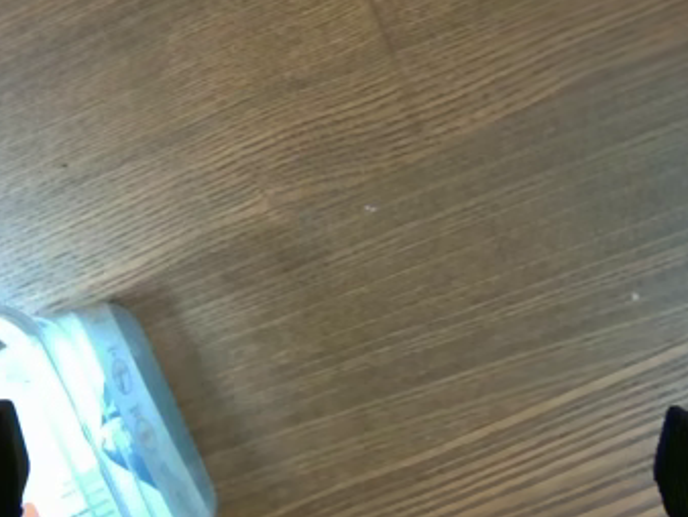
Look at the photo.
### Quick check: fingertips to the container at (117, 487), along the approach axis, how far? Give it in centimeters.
10.9 centimeters ahead.

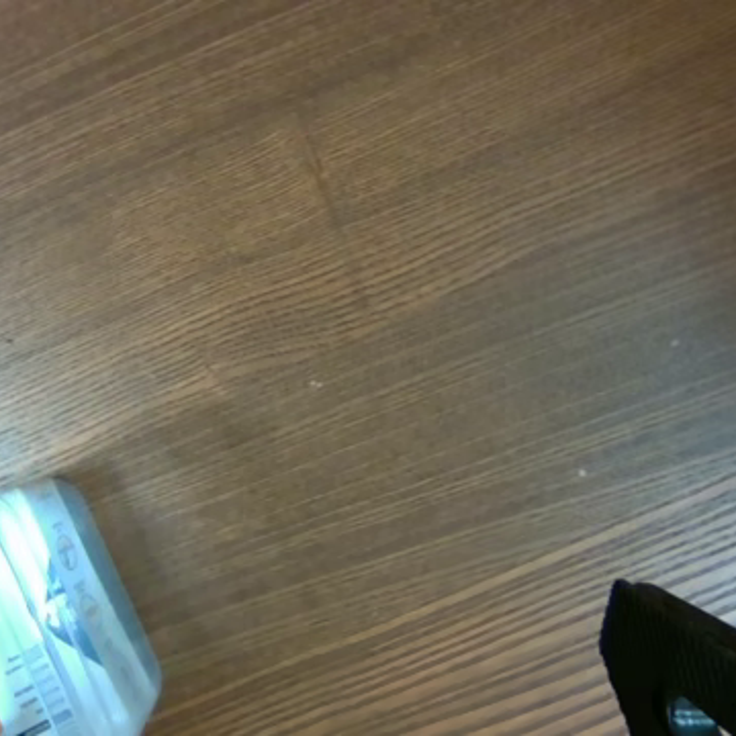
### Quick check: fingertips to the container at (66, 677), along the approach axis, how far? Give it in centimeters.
10.6 centimeters ahead.

